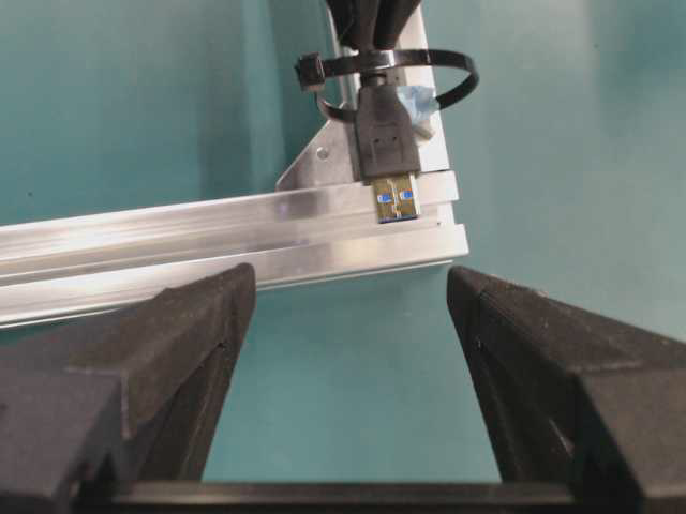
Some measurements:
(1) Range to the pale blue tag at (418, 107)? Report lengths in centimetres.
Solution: 22.4cm.
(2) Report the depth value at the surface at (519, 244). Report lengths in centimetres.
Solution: 26.1cm.
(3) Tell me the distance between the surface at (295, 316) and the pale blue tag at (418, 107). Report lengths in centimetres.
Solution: 8.5cm.
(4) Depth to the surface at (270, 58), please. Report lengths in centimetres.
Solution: 25.9cm.
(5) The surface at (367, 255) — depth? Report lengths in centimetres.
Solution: 22.5cm.
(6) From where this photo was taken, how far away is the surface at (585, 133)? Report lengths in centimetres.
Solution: 27.2cm.
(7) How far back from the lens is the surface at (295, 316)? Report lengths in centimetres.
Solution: 24.7cm.
